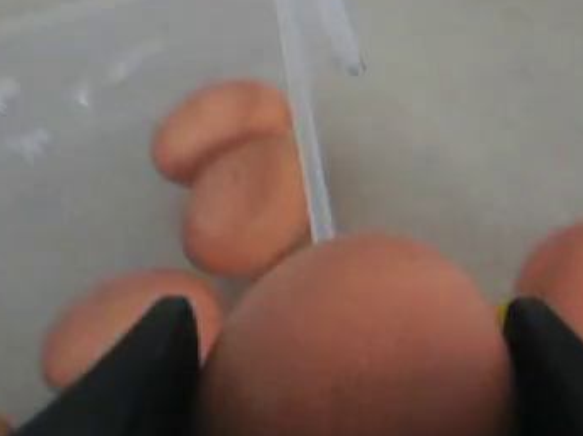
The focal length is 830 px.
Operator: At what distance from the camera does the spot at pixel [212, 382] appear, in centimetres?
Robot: Approx. 10.4 centimetres
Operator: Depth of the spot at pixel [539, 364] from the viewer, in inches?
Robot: Approx. 3.9 inches
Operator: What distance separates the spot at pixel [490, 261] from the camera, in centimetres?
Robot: Approx. 30.0 centimetres
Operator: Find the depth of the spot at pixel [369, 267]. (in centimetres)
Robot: Approx. 10.3 centimetres
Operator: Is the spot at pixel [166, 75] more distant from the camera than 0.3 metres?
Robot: Yes
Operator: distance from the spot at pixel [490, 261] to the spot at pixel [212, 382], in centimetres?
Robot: Approx. 21.3 centimetres
